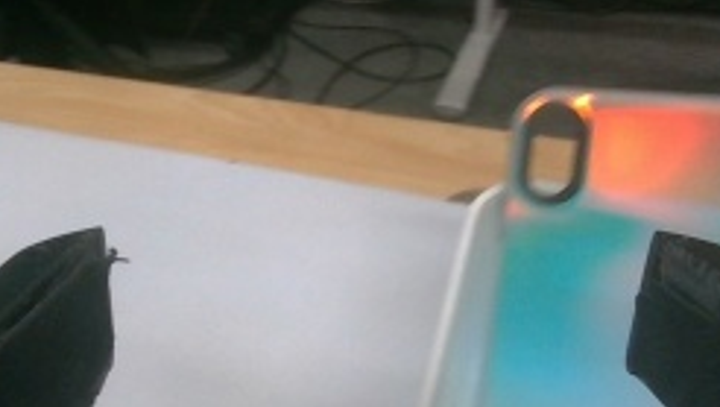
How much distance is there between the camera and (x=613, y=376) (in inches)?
8.41

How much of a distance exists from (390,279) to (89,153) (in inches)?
8.72

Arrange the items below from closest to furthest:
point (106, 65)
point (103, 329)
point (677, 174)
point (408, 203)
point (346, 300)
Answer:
1. point (103, 329)
2. point (677, 174)
3. point (346, 300)
4. point (408, 203)
5. point (106, 65)

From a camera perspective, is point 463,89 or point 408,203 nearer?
point 408,203

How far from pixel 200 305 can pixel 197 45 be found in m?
1.417

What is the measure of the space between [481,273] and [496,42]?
63.61 inches

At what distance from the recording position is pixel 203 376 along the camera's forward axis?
0.278 meters

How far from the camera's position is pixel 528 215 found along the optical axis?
0.212m

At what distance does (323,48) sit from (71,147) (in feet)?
4.640

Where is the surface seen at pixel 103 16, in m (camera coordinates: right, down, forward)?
(-0.604, -0.441, 1.466)

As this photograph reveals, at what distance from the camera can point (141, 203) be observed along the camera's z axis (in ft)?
1.196

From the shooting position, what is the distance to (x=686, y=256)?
8.8cm

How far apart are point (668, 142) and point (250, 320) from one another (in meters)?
0.192

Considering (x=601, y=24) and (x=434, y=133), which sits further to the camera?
(x=601, y=24)

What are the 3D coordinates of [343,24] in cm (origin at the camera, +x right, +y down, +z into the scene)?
(-5.1, -50.9, 184.2)

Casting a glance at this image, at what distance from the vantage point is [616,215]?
207mm

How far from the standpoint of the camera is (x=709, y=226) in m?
0.204

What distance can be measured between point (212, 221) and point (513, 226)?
0.630 ft

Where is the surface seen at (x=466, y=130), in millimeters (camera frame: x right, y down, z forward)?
(71, -49, 438)

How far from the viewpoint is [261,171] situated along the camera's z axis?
383 mm

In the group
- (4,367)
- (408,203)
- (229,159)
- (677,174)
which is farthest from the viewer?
(229,159)

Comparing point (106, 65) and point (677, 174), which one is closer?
point (677, 174)

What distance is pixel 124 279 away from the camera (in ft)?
1.055
